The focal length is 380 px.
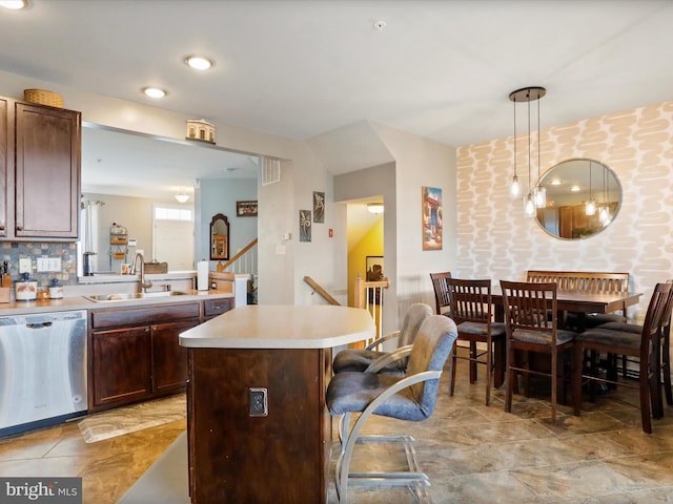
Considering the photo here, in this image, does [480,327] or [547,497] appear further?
[480,327]

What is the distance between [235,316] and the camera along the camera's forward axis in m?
2.15

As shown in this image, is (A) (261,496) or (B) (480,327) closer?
(A) (261,496)

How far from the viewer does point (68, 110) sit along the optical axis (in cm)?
297

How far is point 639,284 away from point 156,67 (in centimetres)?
477

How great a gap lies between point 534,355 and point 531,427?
92 centimetres

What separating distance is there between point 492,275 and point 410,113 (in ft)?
7.81

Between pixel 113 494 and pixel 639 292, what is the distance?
4.62 metres

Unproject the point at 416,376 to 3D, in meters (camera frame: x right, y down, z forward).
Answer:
(0.34, 0.53, 1.64)

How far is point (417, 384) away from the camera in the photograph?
72.9 inches

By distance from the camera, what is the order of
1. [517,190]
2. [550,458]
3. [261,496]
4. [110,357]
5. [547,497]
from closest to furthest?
[261,496], [547,497], [550,458], [110,357], [517,190]

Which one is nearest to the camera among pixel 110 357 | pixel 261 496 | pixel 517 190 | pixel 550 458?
pixel 261 496

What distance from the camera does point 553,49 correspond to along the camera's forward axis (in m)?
2.65

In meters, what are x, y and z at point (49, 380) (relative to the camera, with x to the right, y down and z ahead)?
(-2.02, 0.91, 2.71)

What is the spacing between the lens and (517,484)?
6.77ft

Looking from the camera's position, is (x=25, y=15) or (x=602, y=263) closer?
(x=25, y=15)

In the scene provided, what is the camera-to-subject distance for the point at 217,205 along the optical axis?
741 centimetres

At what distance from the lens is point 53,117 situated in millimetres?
2893

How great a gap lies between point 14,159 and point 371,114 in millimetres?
2988

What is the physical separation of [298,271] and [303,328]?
2.89 metres

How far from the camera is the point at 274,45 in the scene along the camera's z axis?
2555 millimetres

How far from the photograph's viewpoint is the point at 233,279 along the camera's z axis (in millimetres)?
3697

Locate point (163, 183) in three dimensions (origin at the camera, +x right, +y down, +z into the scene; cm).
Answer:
(-355, -141, 786)
